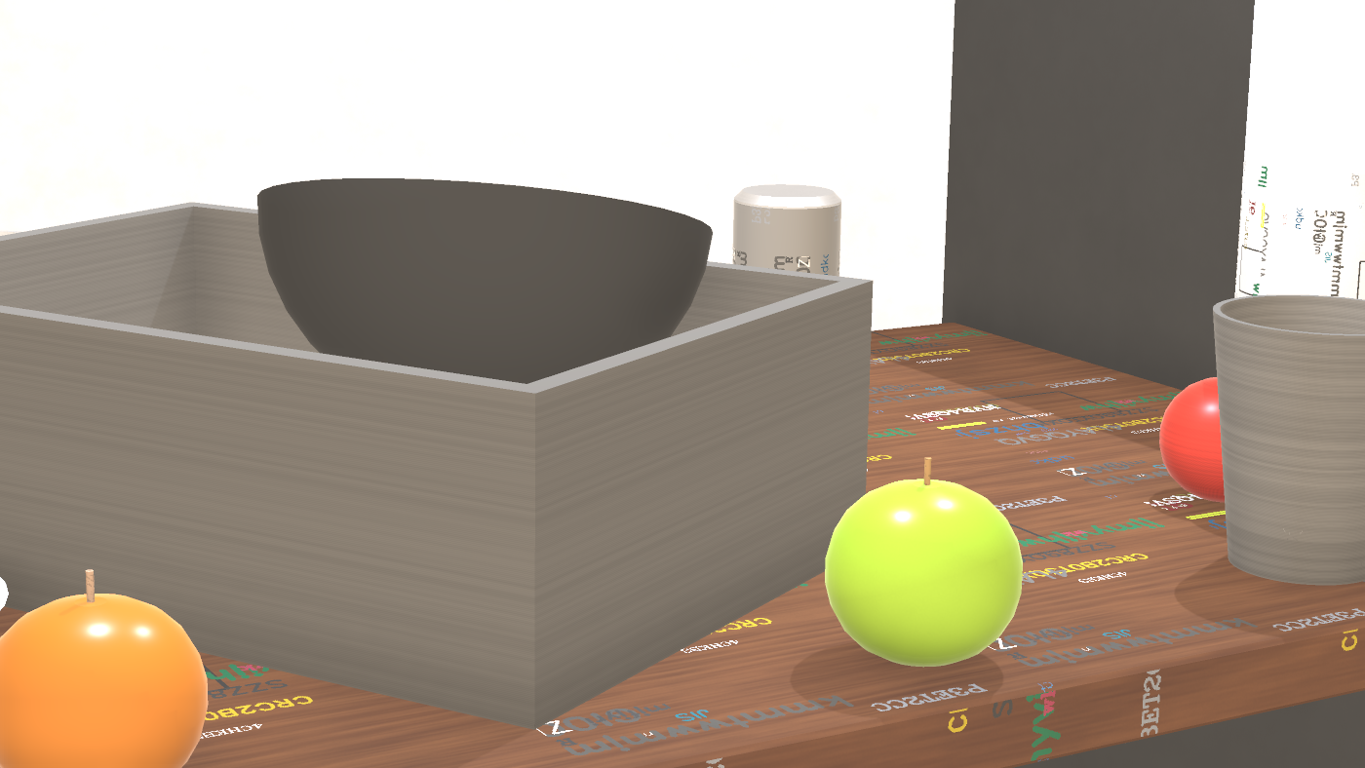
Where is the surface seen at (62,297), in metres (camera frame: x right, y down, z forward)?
(-0.290, -0.040, 1.139)

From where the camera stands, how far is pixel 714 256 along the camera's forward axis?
3.683 meters

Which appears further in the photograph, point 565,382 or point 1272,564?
point 1272,564

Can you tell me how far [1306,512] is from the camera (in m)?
1.015

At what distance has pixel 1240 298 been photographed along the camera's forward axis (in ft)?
3.489

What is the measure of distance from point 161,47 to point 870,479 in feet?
8.493

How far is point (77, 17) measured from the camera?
3.549 metres

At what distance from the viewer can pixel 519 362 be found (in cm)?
95.1

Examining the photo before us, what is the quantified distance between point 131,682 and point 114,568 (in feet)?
0.641

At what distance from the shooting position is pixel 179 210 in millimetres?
1201

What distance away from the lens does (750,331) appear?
37.28 inches

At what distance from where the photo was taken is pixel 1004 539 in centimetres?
89.7

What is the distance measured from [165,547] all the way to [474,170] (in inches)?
108.01

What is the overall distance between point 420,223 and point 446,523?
133 mm

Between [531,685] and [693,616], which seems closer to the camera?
[531,685]

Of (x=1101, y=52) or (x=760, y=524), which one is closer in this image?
(x=760, y=524)

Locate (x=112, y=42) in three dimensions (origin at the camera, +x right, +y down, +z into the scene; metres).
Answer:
(-0.834, -0.500, 3.560)

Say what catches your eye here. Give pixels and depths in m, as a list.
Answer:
- cup [1293, 436]: 1.006 m
